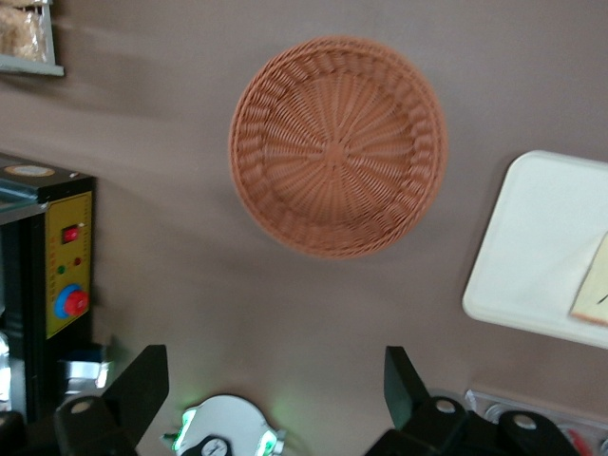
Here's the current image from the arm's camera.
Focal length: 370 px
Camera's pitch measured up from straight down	18 deg
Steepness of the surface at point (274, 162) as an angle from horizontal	2 deg
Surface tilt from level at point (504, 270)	0 deg
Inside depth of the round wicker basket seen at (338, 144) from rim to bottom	4.8 centimetres
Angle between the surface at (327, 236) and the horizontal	50 deg
